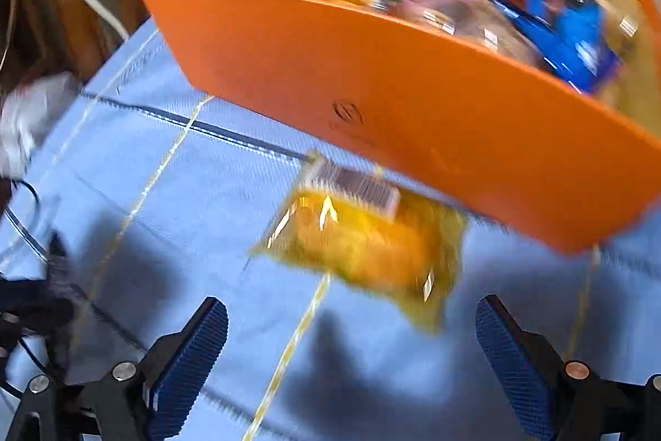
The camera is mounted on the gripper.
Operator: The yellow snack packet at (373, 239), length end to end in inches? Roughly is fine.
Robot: Around 4 inches, longest side.
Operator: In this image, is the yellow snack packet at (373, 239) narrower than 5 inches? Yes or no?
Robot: yes
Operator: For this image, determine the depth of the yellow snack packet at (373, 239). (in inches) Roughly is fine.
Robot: Depth: 6 inches.
